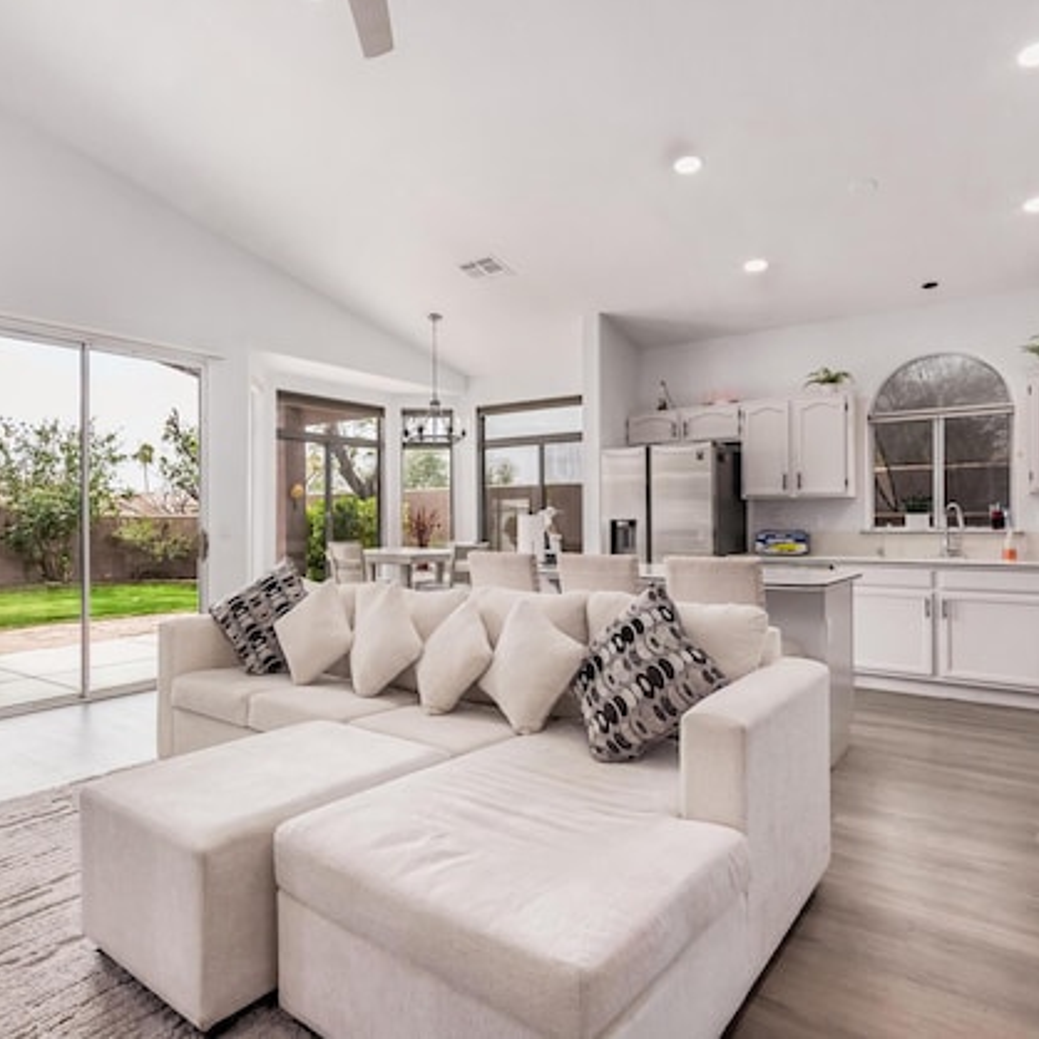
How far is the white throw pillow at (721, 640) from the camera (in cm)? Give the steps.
Endpoints: (684, 628), (771, 629)
Physical size ≈ 27.7 cm
Size in the image = sqrt((771 - 684)^2 + (629 - 628)^2) = 87 px
Focal length ≈ 780 px
Depth = focal length * physical size / size in the image = 780 * 27.7 / 87 = 248.3 cm
